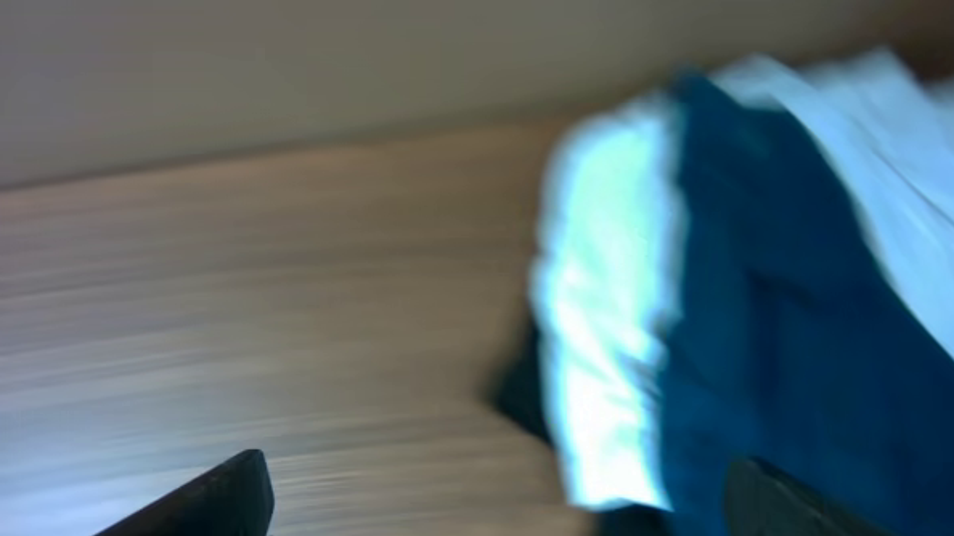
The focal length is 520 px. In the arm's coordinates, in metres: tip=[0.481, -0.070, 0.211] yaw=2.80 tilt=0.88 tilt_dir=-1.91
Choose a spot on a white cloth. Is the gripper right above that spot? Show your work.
White cloth: pixel (903, 135)
Spot straight below the gripper: (504, 517)
Offset right in the image ≈ 0.268 m
Offset up in the image ≈ 0.238 m
Image right, in the arm's axes = (cos(yaw), sin(yaw)) = (cos(2.80), sin(2.80)) = (-0.942, 0.335)
Image up, in the arm's axes = (-sin(yaw), cos(yaw)) = (-0.335, -0.942)
Move = offset right × image right + offset up × image up = 0.268 × (-0.942, 0.335) + 0.238 × (-0.335, -0.942) = (-0.332, -0.134) m
Target = tip + move = (0.481, -0.070) + (-0.332, -0.134) = (0.149, -0.204) m
Distance to move = √((-0.332)² + (-0.134)²) = 0.358 m
Lined up (within 0.02 m)? 0.358 ≥ 0.02, so no
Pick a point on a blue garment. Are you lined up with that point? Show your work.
Blue garment: pixel (810, 382)
Spot straight below the gripper: (504, 517)
Offset right in the image ≈ 0.167 m
Offset up in the image ≈ 0.068 m
Image right, in the arm's axes = (cos(yaw), sin(yaw)) = (cos(2.80), sin(2.80)) = (-0.942, 0.335)
Image up, in the arm's axes = (-sin(yaw), cos(yaw)) = (-0.335, -0.942)
Move = offset right × image right + offset up × image up = 0.167 × (-0.942, 0.335) + 0.068 × (-0.335, -0.942) = (-0.180, -0.008) m
Target = tip + move = (0.481, -0.070) + (-0.180, -0.008) = (0.301, -0.078) m
Distance to move = √((-0.180)² + (-0.008)²) = 0.180 m
Lined up (within 0.02 m)? 0.180 ≥ 0.02, so no
